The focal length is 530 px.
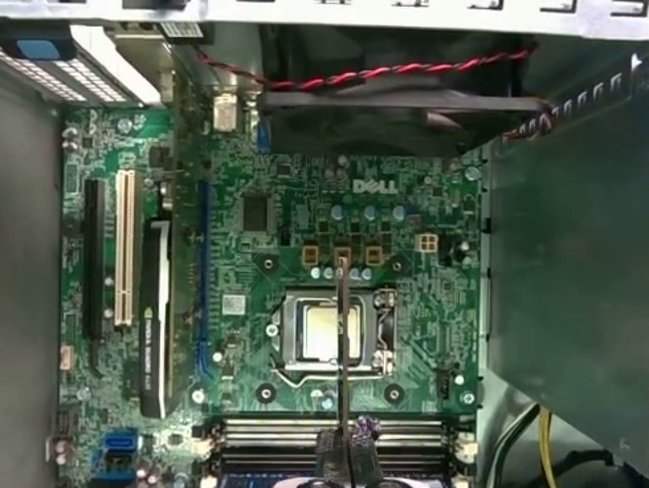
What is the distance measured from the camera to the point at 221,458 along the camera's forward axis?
0.30 meters

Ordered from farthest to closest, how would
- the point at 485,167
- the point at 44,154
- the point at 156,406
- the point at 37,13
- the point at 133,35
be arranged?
the point at 485,167, the point at 44,154, the point at 156,406, the point at 133,35, the point at 37,13

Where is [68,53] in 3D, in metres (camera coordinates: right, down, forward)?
(-0.089, -0.066, 0.180)

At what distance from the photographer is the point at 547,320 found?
246 mm

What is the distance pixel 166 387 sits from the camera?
9.15 inches

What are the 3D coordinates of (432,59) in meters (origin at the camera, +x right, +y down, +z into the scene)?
(0.034, -0.058, 0.166)

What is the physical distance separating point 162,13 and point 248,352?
0.20 meters

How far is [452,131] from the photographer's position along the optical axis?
0.735 ft

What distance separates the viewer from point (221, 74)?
0.25 m

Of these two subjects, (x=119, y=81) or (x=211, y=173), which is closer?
(x=119, y=81)

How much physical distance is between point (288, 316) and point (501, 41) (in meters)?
0.19

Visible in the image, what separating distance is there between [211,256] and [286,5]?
18.1 centimetres

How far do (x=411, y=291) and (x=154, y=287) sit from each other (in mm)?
149

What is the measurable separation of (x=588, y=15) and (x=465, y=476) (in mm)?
244

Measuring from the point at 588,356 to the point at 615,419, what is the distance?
2.7 centimetres

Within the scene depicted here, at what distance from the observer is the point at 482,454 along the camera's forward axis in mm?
320

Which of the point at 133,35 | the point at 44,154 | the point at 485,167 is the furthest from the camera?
the point at 485,167

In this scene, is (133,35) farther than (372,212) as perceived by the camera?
No

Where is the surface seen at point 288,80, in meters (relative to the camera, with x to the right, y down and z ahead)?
(-0.012, -0.052, 0.167)

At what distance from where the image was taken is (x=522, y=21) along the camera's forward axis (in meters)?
0.15

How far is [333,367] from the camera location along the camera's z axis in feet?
1.00

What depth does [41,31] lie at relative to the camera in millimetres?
166

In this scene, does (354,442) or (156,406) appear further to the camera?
(156,406)
